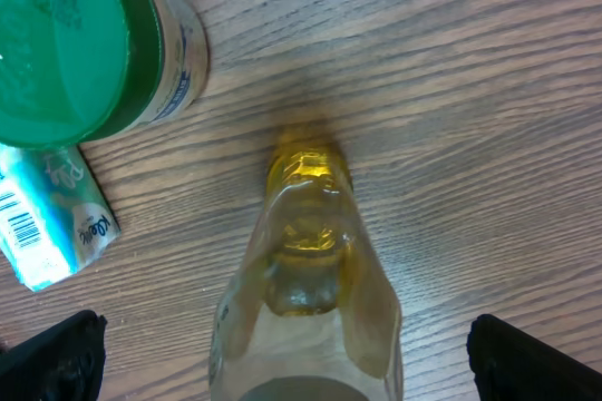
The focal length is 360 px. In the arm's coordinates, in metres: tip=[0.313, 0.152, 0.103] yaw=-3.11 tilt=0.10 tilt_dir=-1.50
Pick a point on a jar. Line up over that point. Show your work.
Jar: pixel (70, 71)
Spot straight below the gripper: (299, 198)
Gap right in the image ≈ -0.064 m
Gap up in the image ≈ 0.065 m
Image right, in the arm's axes = (cos(yaw), sin(yaw)) = (cos(-3.11), sin(-3.11)) = (-1.000, -0.032)
Image up, in the arm's axes = (-sin(yaw), cos(yaw)) = (0.032, -1.000)
Move = gap right × image right + gap up × image up = -0.064 × (-1.000, -0.032) + 0.065 × (0.032, -1.000) = (0.066, -0.063) m
Goal = tip + move = (0.313, 0.152) + (0.066, -0.063) = (0.379, 0.089) m
Distance to move = √(0.066² + (-0.063)²) = 0.091 m
Lined up before moving (within 0.02 m)? 0.091 ≥ 0.02, so no
